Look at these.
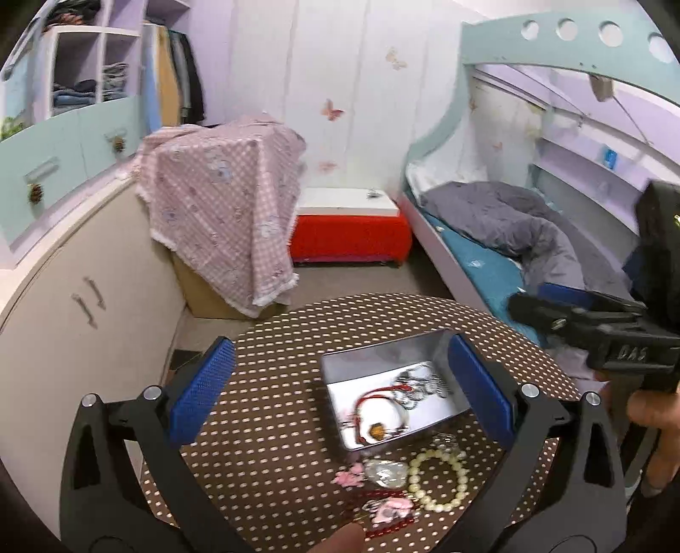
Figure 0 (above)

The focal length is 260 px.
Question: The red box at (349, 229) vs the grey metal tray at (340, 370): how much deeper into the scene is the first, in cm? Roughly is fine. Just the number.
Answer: 116

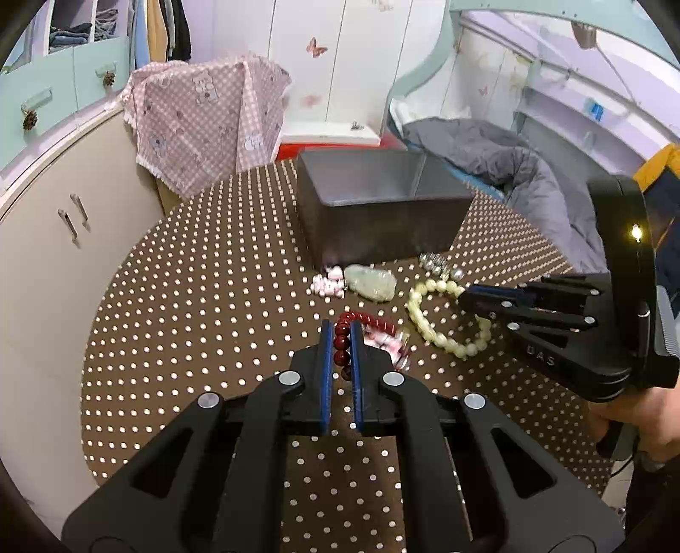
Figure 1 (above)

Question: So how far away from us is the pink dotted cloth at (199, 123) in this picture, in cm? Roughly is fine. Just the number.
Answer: 73

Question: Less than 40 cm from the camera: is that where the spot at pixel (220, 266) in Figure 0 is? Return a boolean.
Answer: false

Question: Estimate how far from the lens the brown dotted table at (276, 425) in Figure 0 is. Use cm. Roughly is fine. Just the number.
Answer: 22

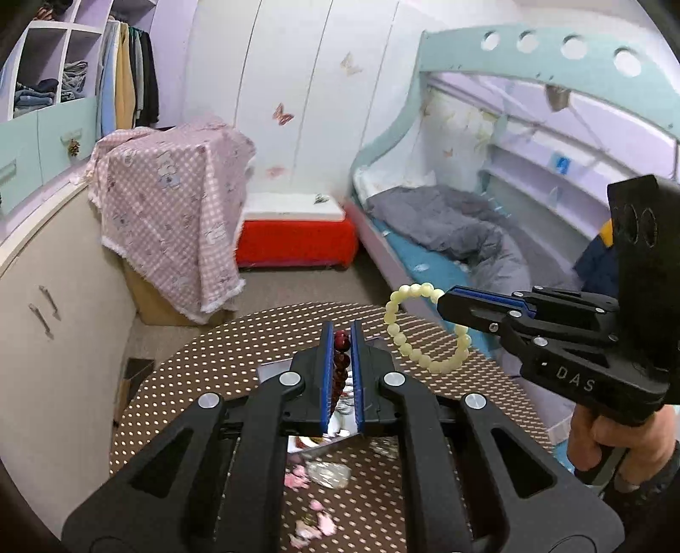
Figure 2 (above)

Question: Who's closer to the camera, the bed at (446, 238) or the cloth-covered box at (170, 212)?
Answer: cloth-covered box

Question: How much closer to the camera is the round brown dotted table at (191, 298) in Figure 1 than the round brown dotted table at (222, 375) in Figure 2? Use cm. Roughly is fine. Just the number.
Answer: 9

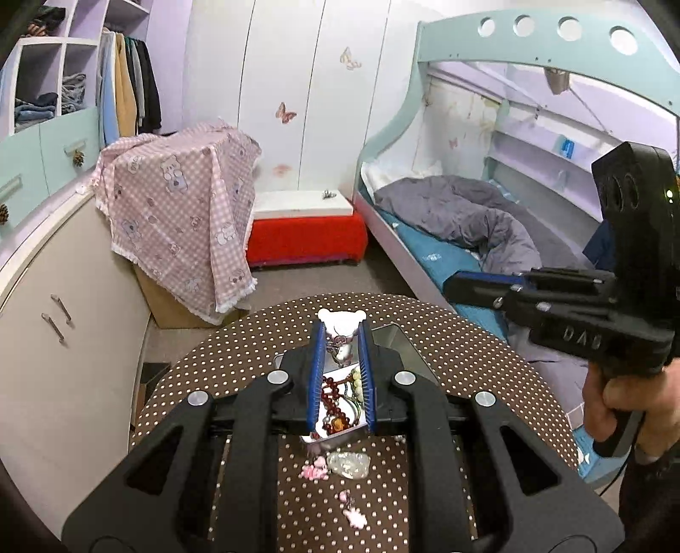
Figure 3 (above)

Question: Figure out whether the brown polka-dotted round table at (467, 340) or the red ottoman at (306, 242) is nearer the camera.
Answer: brown polka-dotted round table

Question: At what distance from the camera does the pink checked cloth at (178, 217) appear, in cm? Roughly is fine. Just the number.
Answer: 77

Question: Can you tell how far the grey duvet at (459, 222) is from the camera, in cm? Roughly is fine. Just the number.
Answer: 115

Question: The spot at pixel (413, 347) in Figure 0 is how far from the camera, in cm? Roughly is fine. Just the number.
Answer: 26

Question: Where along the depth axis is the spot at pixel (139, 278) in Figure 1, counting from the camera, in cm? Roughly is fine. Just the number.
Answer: 18

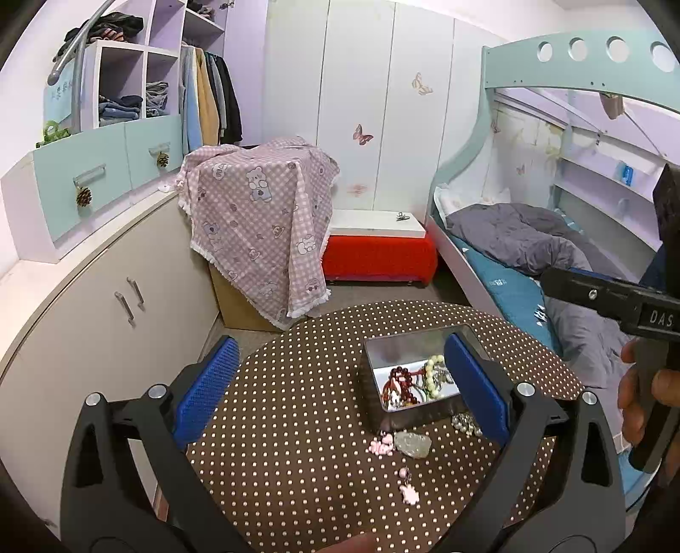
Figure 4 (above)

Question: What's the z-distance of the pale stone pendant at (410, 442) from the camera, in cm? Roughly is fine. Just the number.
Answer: 23

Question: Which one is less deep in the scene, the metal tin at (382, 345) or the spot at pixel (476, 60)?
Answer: metal tin at (382, 345)

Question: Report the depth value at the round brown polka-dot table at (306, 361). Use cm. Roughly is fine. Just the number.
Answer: 33

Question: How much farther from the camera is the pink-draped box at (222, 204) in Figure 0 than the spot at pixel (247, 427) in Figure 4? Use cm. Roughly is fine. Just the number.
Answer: 59

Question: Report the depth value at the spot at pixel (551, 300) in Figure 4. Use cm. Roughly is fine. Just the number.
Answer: 80

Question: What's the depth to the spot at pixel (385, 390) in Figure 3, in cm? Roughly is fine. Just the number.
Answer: 8

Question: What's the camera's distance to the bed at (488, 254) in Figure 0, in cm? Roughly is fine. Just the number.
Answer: 105

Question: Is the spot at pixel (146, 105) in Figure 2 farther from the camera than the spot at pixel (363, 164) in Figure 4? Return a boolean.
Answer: false

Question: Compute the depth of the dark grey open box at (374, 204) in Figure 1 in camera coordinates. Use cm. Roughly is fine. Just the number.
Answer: 18

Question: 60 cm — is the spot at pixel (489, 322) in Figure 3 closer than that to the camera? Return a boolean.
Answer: false

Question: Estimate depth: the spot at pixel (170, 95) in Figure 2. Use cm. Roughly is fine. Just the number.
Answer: 96

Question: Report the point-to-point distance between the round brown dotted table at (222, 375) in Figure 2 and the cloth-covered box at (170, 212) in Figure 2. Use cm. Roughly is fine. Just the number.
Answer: 72

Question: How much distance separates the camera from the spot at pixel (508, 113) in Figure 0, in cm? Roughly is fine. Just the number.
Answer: 137

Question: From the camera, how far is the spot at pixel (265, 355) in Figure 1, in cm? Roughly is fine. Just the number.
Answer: 16

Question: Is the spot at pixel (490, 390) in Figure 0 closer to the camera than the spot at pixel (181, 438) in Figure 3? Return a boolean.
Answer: false

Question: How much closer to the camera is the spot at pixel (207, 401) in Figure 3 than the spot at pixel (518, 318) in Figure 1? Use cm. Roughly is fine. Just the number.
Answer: 7

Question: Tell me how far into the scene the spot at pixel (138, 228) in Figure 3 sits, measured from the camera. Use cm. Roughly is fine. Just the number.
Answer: 75

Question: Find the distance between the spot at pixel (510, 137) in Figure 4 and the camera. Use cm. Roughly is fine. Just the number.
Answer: 141

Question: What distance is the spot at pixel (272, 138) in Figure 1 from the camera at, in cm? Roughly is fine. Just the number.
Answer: 115

